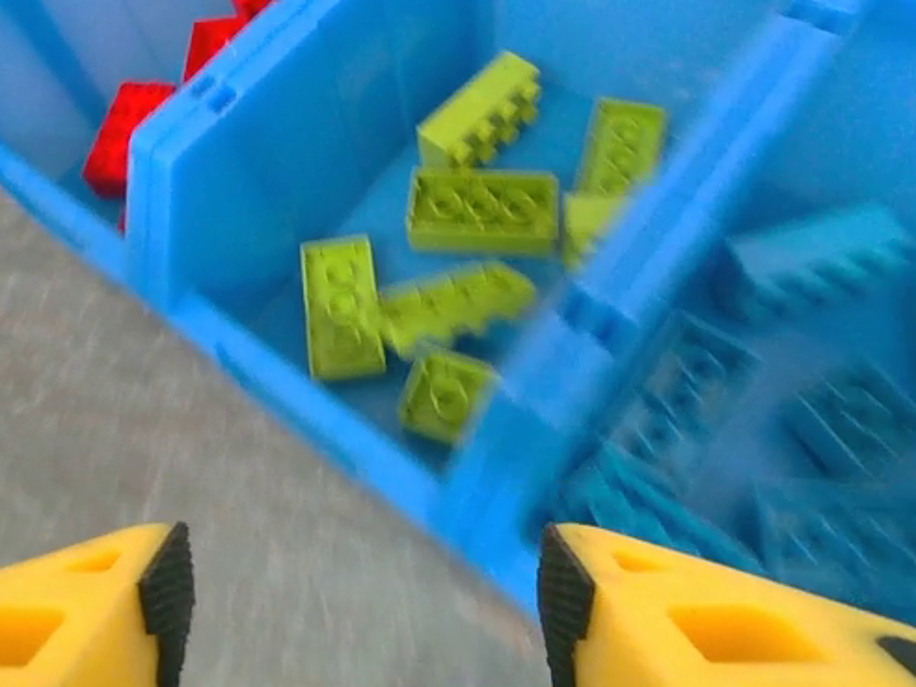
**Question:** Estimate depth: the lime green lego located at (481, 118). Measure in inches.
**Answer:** 13.1 in.

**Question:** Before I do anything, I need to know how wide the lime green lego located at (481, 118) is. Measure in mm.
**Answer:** 34 mm.

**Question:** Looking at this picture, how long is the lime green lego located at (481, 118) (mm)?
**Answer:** 69 mm.

